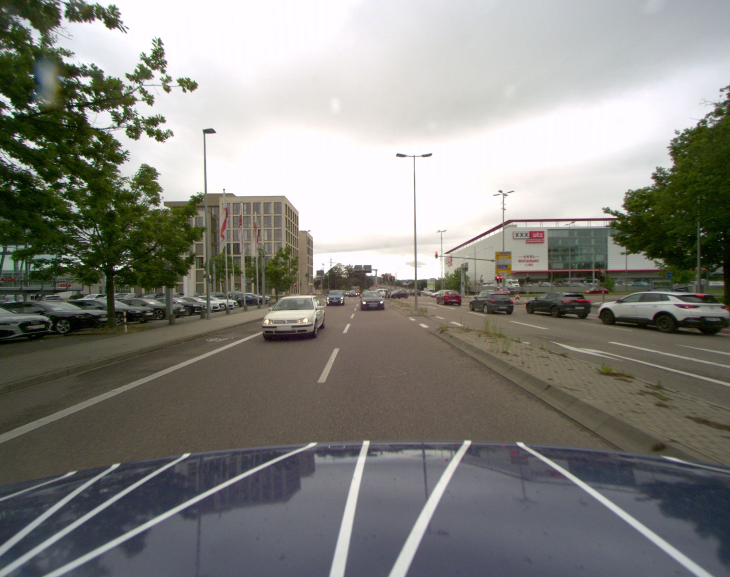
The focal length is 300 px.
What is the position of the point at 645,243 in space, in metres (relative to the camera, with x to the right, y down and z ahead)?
(24.88, -4.01, 26.38)

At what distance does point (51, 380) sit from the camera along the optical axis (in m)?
5.91

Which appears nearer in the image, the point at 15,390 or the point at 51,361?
the point at 15,390

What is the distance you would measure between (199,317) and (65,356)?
40.8 ft

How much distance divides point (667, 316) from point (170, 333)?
765 inches

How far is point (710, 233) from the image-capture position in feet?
77.8

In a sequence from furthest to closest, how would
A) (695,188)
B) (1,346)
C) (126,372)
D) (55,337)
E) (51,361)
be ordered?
(695,188)
(55,337)
(1,346)
(51,361)
(126,372)

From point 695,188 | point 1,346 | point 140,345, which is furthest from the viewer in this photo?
point 695,188

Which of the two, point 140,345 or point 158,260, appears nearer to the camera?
point 140,345

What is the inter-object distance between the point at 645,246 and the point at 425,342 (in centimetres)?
3075

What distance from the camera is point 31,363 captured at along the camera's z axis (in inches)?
280

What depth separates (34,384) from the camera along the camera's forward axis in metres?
5.63

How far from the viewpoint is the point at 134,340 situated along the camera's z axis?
1037 centimetres

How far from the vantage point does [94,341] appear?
10209 mm

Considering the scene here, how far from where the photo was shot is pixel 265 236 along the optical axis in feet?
260

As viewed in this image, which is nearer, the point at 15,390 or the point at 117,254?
the point at 15,390

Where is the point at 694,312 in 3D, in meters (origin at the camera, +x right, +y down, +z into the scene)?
(11.83, 0.85, 10.64)

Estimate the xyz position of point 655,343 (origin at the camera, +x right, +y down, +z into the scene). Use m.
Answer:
(9.23, 1.75, 9.43)

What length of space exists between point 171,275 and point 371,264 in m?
52.5

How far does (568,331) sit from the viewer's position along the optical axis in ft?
40.0

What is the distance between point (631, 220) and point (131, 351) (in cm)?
3476

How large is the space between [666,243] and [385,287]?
1634 inches

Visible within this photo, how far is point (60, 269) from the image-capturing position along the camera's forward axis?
1103 centimetres
